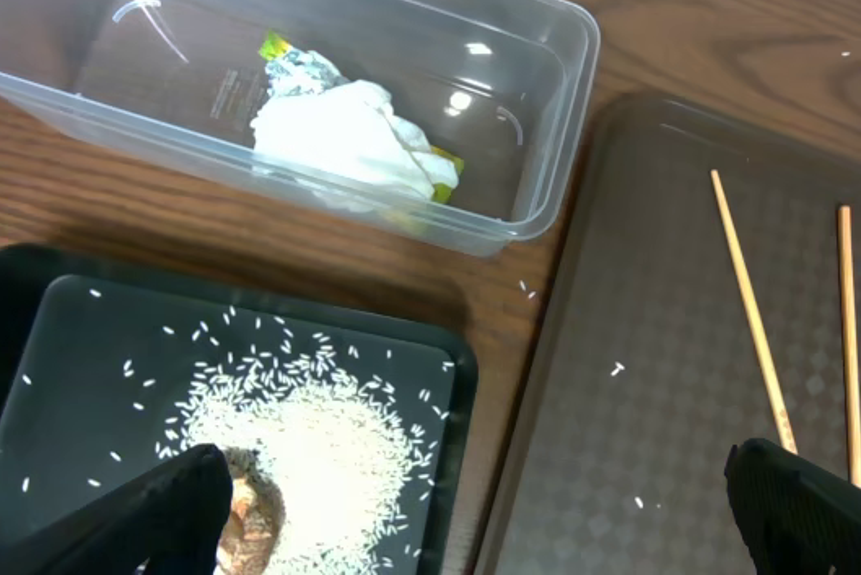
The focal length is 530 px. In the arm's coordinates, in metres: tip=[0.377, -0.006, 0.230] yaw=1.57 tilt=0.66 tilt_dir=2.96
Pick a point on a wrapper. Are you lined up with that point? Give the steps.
Wrapper: pixel (290, 57)
Going straight down, the gripper lands at: (424, 410)
Error right in the picture ≈ -0.083 m
Error up in the picture ≈ 0.196 m
Picture right, in the arm's axes = (cos(yaw), sin(yaw)) = (cos(1.57), sin(1.57)) = (0.001, 1.000)
Picture up, in the arm's axes = (-sin(yaw), cos(yaw)) = (-1.000, 0.001)
Move = error right × picture right + error up × picture up = -0.083 × (0.001, 1.000) + 0.196 × (-1.000, 0.001) = (-0.196, -0.083) m
Goal = tip + move = (0.377, -0.006) + (-0.196, -0.083) = (0.181, -0.089) m
Length of the move = √((-0.196)² + (-0.083)²) = 0.213 m
Lined up (within 0.02 m)? 0.213 ≥ 0.02, so no
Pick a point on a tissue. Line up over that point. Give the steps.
Tissue: pixel (347, 136)
Going straight down, the gripper lands at: (424, 410)
Error right in the picture ≈ -0.049 m
Error up in the picture ≈ 0.154 m
Picture right, in the arm's axes = (cos(yaw), sin(yaw)) = (cos(1.57), sin(1.57)) = (0.001, 1.000)
Picture up, in the arm's axes = (-sin(yaw), cos(yaw)) = (-1.000, 0.001)
Move = error right × picture right + error up × picture up = -0.049 × (0.001, 1.000) + 0.154 × (-1.000, 0.001) = (-0.154, -0.049) m
Goal = tip + move = (0.377, -0.006) + (-0.154, -0.049) = (0.223, -0.055) m
Length of the move = √((-0.154)² + (-0.049)²) = 0.162 m
Lined up before moving (within 0.02 m)? 0.162 ≥ 0.02, so no
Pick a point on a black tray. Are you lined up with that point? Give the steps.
Black tray: pixel (54, 274)
Going straight down, the gripper lands at: (424, 410)
Error right in the picture ≈ -0.220 m
Error up in the picture ≈ 0.077 m
Picture right, in the arm's axes = (cos(yaw), sin(yaw)) = (cos(1.57), sin(1.57)) = (0.001, 1.000)
Picture up, in the arm's axes = (-sin(yaw), cos(yaw)) = (-1.000, 0.001)
Move = error right × picture right + error up × picture up = -0.220 × (0.001, 1.000) + 0.077 × (-1.000, 0.001) = (-0.077, -0.220) m
Goal = tip + move = (0.377, -0.006) + (-0.077, -0.220) = (0.300, -0.226) m
Length of the move = √((-0.077)² + (-0.220)²) = 0.233 m
Lined up (within 0.02 m)? 0.233 ≥ 0.02, so no
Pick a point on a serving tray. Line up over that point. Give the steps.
Serving tray: pixel (658, 396)
Going straight down, the gripper lands at: (424, 410)
Error right in the picture ≈ 0.152 m
Error up in the picture ≈ 0.008 m
Picture right, in the arm's axes = (cos(yaw), sin(yaw)) = (cos(1.57), sin(1.57)) = (0.001, 1.000)
Picture up, in the arm's axes = (-sin(yaw), cos(yaw)) = (-1.000, 0.001)
Move = error right × picture right + error up × picture up = 0.152 × (0.001, 1.000) + 0.008 × (-1.000, 0.001) = (-0.008, 0.152) m
Goal = tip + move = (0.377, -0.006) + (-0.008, 0.152) = (0.369, 0.146) m
Length of the move = √((-0.008)² + 0.152²) = 0.152 m
Lined up before moving (within 0.02 m)? 0.152 ≥ 0.02, so no
